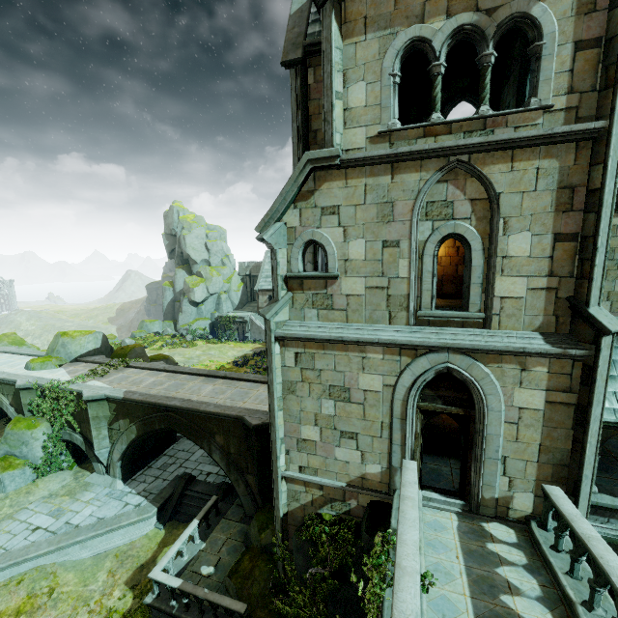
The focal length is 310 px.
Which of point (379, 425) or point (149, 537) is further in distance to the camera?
point (149, 537)

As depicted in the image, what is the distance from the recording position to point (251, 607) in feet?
32.3

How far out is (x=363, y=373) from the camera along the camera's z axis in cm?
838

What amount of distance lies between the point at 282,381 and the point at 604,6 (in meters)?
10.7

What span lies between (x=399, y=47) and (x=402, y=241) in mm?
4296

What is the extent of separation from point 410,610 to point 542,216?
7546mm

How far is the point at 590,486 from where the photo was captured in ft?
23.7

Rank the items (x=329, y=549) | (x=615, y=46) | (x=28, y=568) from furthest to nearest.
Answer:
(x=28, y=568), (x=329, y=549), (x=615, y=46)

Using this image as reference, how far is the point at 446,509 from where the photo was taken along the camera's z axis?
8148 mm

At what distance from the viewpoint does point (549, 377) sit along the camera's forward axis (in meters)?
6.98

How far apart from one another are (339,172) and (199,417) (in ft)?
38.2

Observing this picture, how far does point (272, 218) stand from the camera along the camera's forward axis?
840 centimetres

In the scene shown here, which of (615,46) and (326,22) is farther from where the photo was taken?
(326,22)

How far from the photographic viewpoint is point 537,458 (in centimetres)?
736

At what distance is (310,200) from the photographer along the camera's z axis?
8.24m

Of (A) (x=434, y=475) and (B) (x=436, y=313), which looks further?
(A) (x=434, y=475)

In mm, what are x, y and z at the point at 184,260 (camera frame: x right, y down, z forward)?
(-20994, -8251, 52281)

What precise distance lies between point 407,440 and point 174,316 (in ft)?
171

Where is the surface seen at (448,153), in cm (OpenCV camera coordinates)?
(316, -353, 700)

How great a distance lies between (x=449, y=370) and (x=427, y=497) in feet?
12.1

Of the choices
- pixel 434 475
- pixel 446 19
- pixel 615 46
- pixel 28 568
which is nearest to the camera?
pixel 615 46

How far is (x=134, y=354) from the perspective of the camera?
23297mm

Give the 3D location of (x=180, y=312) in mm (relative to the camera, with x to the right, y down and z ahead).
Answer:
(-20221, 530, 48469)
